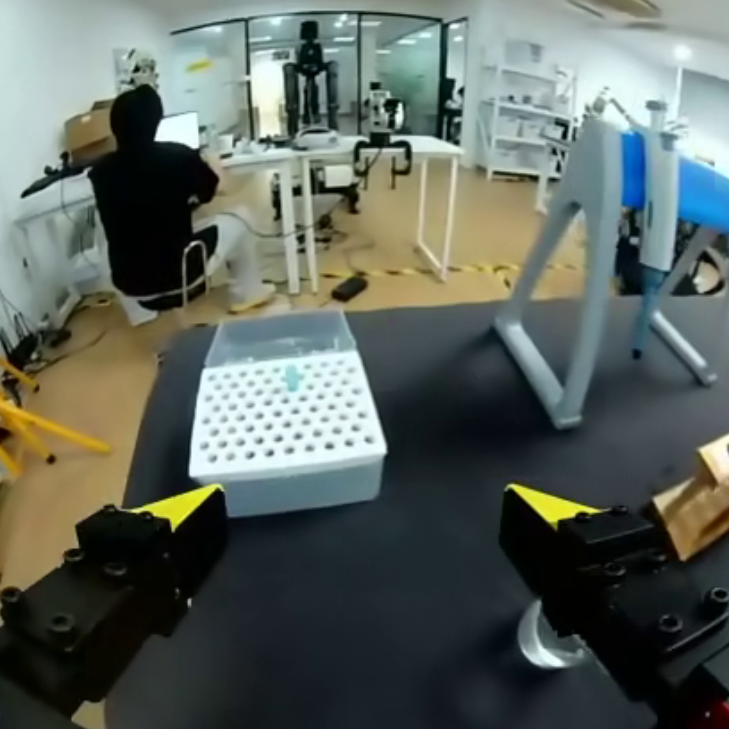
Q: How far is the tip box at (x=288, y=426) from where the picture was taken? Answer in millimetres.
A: About 255 mm from the camera.
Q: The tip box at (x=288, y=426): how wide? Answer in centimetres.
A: Around 13.1 cm, I'd say.
